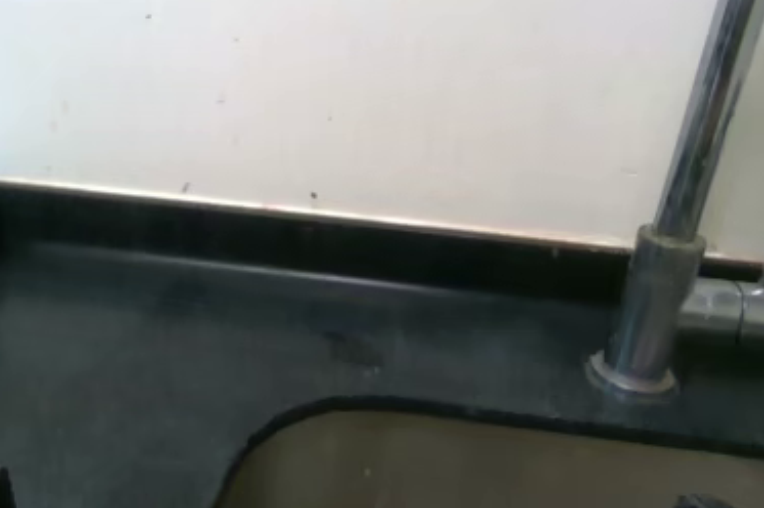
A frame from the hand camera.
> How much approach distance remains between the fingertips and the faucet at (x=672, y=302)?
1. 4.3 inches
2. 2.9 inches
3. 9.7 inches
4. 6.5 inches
3
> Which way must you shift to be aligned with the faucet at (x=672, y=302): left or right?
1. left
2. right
2
